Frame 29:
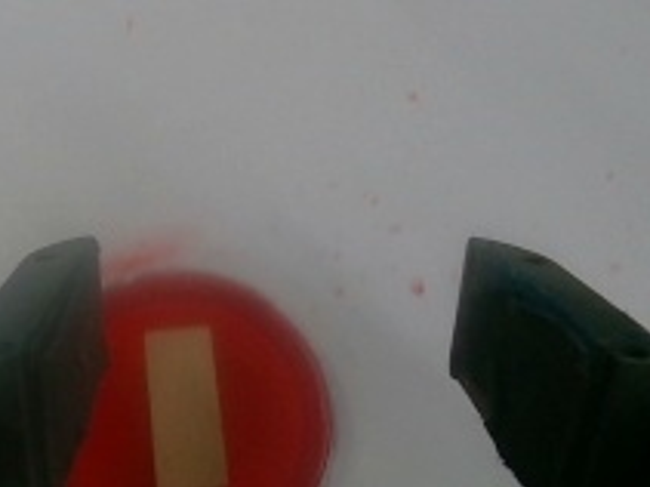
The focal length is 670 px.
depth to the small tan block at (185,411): 145 mm
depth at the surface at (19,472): 68 mm
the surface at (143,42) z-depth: 224 mm
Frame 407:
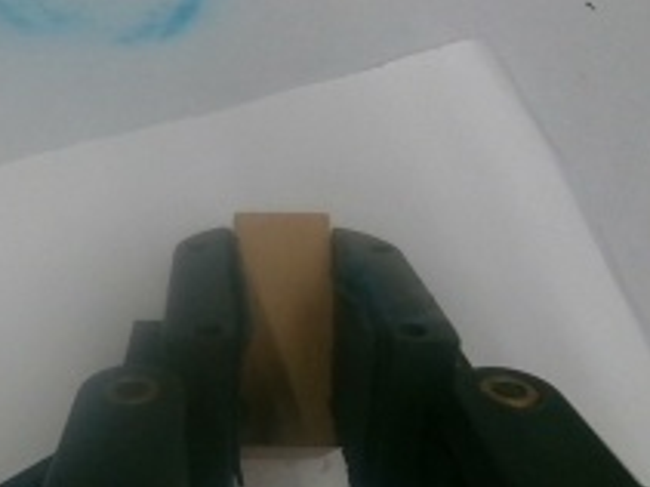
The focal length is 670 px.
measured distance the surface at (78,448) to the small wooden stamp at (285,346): 38 mm
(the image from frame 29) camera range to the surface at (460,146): 239 mm
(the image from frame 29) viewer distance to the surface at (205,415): 146 mm
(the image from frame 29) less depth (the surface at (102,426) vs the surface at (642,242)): the surface at (102,426)
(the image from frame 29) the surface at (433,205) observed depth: 226 mm
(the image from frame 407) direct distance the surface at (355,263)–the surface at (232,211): 40 mm
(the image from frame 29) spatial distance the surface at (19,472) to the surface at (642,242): 223 mm
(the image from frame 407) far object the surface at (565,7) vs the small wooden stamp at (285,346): the surface at (565,7)
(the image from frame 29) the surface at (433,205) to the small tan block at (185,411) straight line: 115 mm
